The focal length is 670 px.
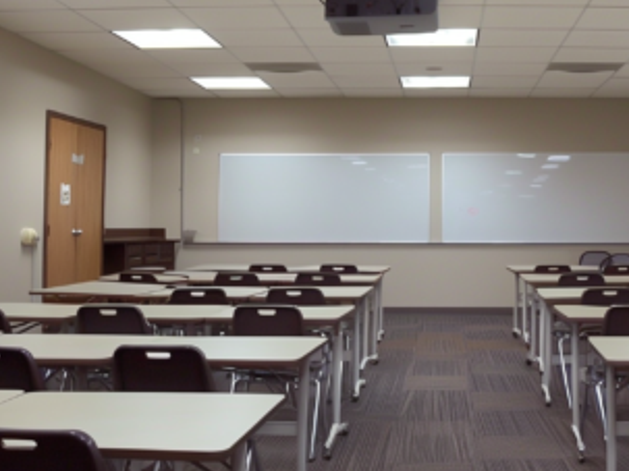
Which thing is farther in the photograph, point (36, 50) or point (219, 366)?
point (36, 50)

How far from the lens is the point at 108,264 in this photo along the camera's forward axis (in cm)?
824

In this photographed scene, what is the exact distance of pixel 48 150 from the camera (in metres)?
7.05

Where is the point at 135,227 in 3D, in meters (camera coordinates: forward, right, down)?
(8.99, -2.14, -0.12)

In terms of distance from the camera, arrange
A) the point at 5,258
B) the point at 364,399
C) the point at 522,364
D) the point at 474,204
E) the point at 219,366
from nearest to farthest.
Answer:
the point at 219,366, the point at 364,399, the point at 522,364, the point at 5,258, the point at 474,204

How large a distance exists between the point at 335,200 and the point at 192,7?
13.0 ft

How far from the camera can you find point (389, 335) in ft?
23.8

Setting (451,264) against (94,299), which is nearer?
(94,299)

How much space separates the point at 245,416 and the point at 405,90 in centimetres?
688

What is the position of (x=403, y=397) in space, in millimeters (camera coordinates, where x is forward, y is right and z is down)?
(4643, 627, 1112)

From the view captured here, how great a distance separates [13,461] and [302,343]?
141cm

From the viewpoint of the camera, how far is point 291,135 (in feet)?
29.8

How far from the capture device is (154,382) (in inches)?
106

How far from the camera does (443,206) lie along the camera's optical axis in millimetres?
8703

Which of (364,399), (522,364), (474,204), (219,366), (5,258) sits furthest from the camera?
(474,204)

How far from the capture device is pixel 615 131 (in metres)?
8.29

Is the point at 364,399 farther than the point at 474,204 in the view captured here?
No

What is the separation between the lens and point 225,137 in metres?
9.24

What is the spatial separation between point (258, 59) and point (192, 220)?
306 cm

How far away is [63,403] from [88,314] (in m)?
1.57

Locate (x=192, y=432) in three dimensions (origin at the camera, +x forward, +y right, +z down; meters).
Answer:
(1.74, -0.28, 0.47)

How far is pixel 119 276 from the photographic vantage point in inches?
241

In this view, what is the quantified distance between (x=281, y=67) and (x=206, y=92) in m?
1.84
